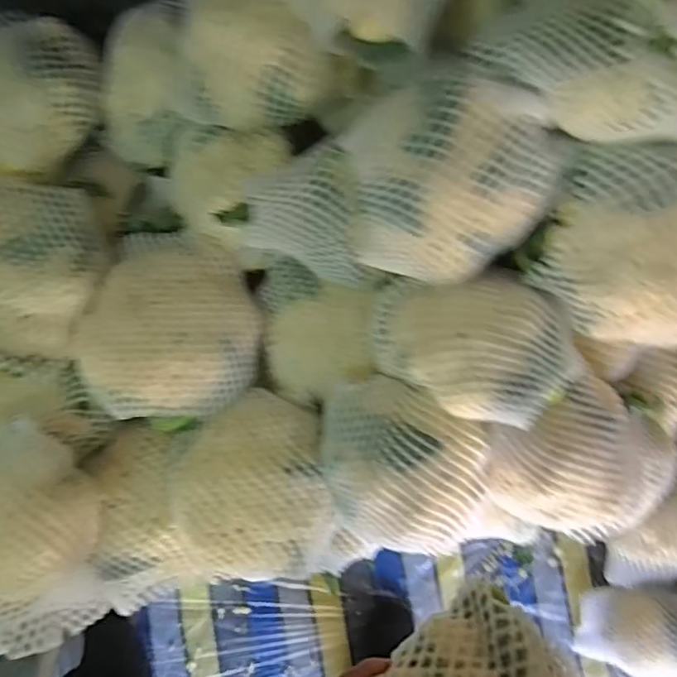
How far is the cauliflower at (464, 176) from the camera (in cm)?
53.0
